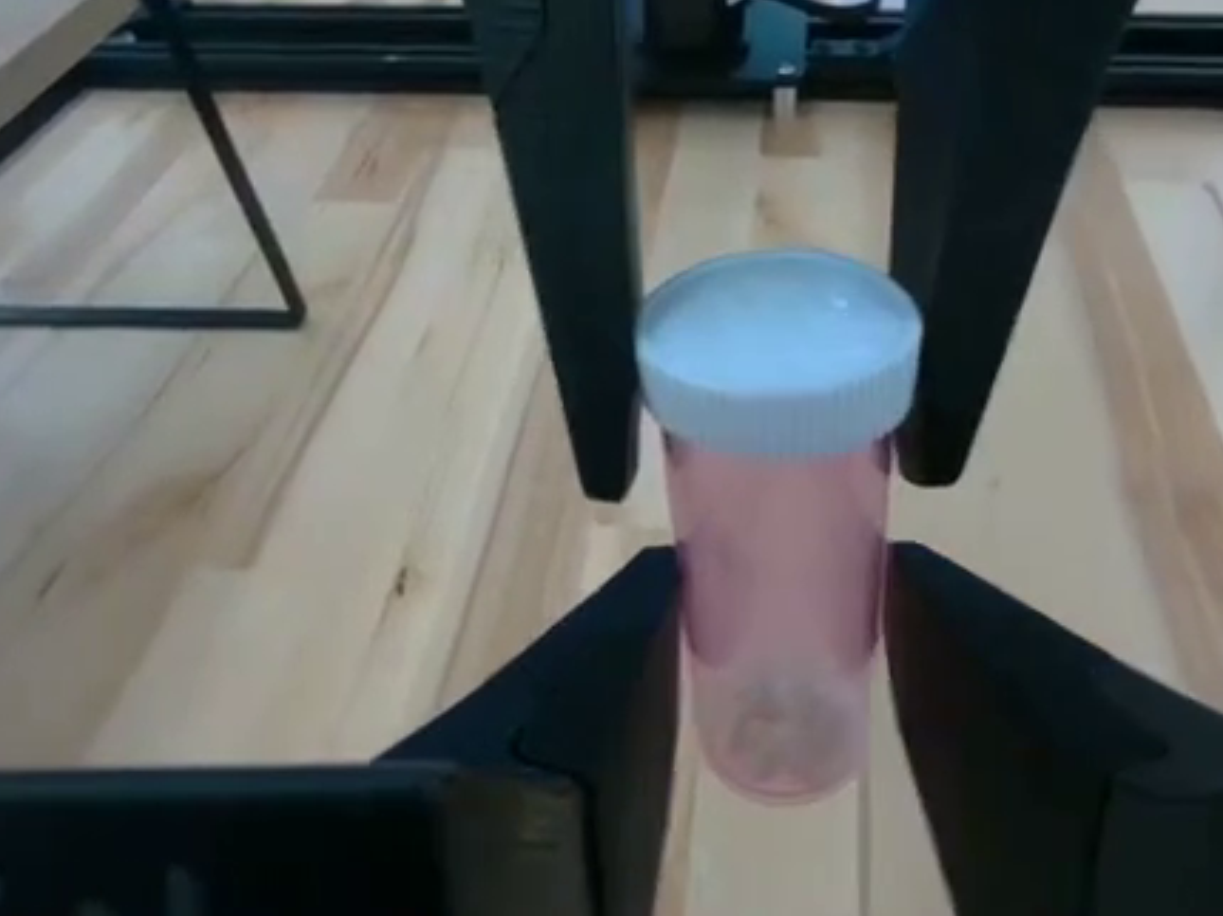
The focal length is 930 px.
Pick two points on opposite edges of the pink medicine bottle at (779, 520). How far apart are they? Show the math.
True span: about 6.4 cm
Endpoints: (779, 251), (779, 800)
Span in pixels = 800 - 251 = 549 px
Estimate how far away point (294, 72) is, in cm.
53.8
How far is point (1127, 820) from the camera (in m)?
0.059
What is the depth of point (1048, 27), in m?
0.085
